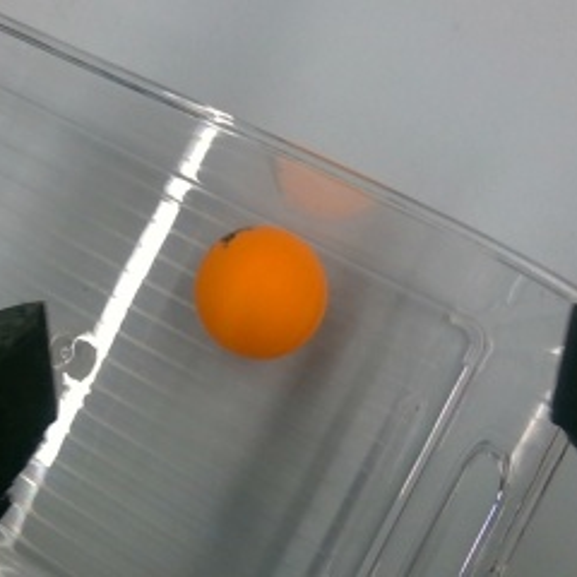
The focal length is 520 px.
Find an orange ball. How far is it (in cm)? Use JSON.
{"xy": [263, 282], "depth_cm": 14.7}
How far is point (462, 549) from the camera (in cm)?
17.7
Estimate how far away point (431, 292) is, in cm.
18.4
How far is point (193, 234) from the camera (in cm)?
19.5
